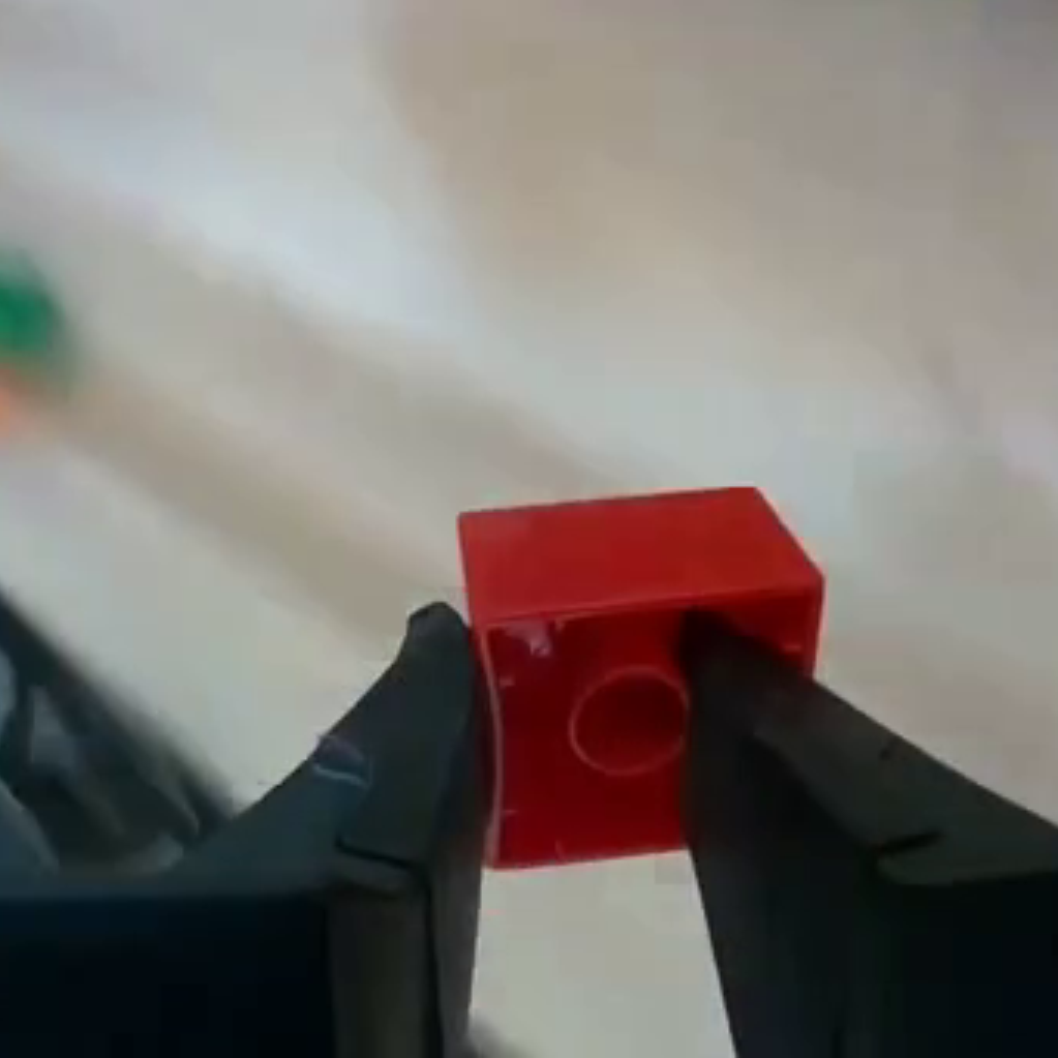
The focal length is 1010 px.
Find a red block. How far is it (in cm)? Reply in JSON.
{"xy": [591, 572], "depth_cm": 9.6}
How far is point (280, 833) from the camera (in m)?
0.061
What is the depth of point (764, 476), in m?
0.208
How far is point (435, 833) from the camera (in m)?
0.062
